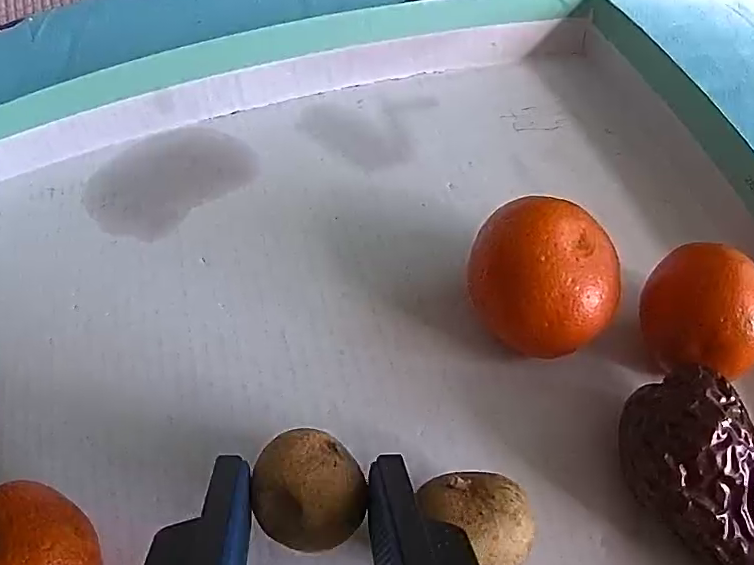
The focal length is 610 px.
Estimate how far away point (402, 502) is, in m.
0.10
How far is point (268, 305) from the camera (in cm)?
16.9
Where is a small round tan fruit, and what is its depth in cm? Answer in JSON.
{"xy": [307, 484], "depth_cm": 11.5}
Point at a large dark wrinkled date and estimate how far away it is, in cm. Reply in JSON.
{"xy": [685, 434], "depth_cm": 10.6}
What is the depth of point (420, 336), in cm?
15.8
